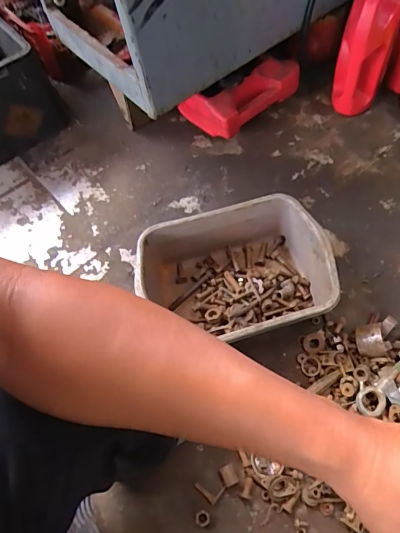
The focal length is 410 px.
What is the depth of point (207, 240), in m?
0.737
